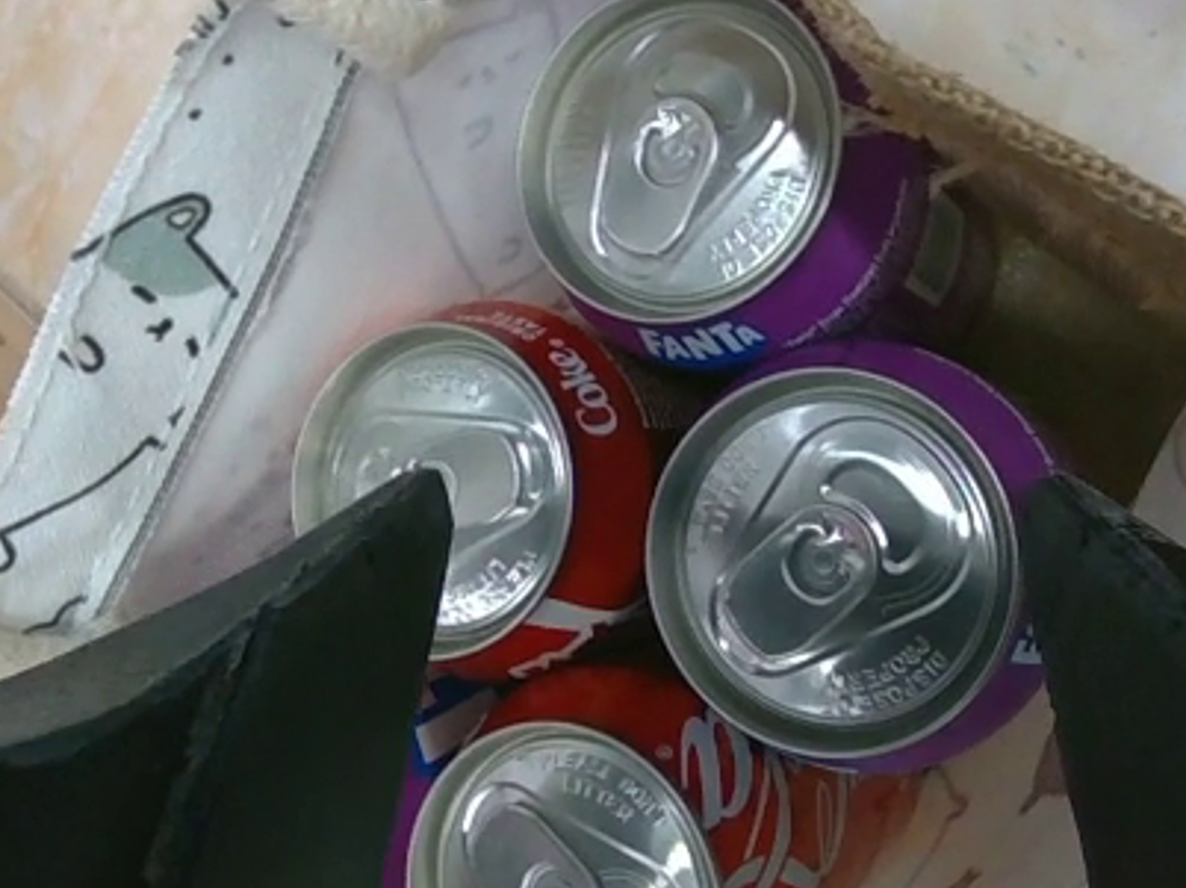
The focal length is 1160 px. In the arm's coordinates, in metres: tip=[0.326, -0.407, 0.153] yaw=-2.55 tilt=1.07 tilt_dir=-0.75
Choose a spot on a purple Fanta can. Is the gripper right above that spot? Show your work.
Purple Fanta can: at (680, 178)
Spot straight below the gripper: (777, 509)
Error right in the image ≈ -0.015 m
Error up in the image ≈ 0.050 m
Image right, in the arm's axes = (cos(yaw), sin(yaw)) = (cos(-2.55), sin(-2.55)) = (-0.830, -0.558)
Image up, in the arm's axes = (-sin(yaw), cos(yaw)) = (0.558, -0.830)
Move = error right × image right + error up × image up = -0.015 × (-0.830, -0.558) + 0.050 × (0.558, -0.830) = (0.040, -0.033) m
Goal = tip + move = (0.326, -0.407) + (0.040, -0.033) = (0.366, -0.440) m
Distance to move = √(0.040² + (-0.033)²) = 0.052 m
Lined up (within 0.02 m)? 0.052 ≥ 0.02, so no
